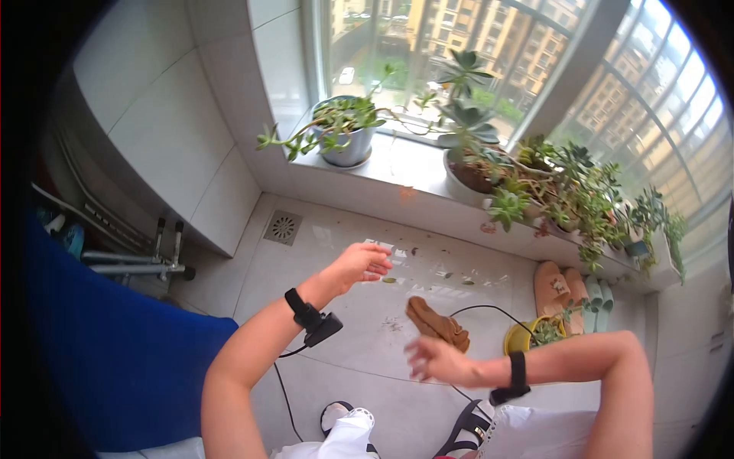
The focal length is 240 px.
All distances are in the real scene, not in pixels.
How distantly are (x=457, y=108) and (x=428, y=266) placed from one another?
501 mm

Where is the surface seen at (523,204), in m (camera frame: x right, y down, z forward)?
(0.243, -0.063, 0.368)

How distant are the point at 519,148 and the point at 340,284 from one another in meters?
0.535

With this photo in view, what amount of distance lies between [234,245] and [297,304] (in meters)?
0.461

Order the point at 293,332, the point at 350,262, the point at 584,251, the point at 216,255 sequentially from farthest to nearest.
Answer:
the point at 216,255 > the point at 584,251 > the point at 350,262 > the point at 293,332

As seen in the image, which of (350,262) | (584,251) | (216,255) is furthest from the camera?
(216,255)

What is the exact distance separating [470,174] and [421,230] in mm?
284

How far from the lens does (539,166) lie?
0.503 m

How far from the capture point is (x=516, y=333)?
1.948ft

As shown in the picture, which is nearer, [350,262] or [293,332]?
[293,332]

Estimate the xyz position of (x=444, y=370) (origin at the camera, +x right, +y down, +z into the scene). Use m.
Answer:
(0.084, 0.193, 0.304)

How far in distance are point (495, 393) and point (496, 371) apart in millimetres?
70

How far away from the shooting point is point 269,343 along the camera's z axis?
28.5 cm

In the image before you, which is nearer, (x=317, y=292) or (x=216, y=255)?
(x=317, y=292)

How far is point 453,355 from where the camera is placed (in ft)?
1.066

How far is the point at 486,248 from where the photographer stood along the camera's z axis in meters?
0.706

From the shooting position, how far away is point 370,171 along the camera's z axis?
586mm

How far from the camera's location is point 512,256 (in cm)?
71.5

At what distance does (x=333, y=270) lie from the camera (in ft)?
1.159

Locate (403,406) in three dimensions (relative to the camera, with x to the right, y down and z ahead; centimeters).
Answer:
(4.1, 41.6, 48.3)

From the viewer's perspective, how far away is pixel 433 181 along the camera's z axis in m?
0.608

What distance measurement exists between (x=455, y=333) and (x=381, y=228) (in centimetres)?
36.1
